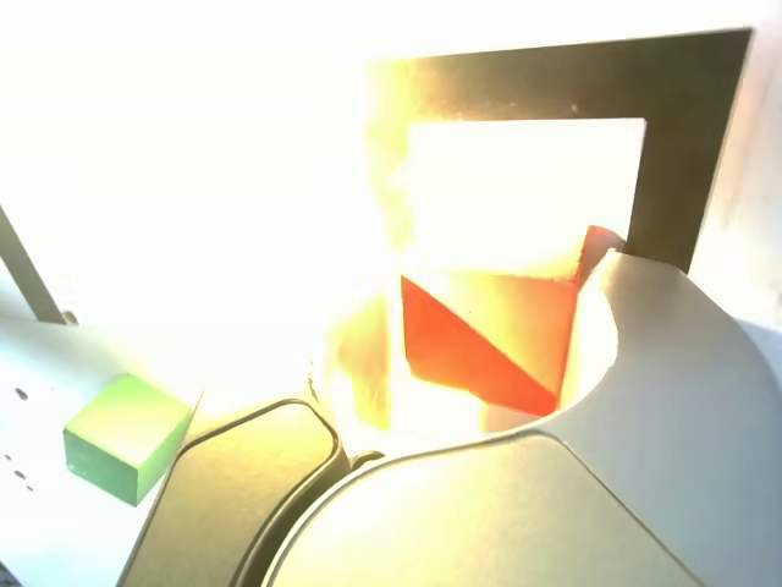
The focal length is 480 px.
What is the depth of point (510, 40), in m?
0.118
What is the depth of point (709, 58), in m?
0.108
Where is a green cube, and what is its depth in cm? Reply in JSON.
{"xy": [124, 439], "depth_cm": 21.9}
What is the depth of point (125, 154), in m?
0.172
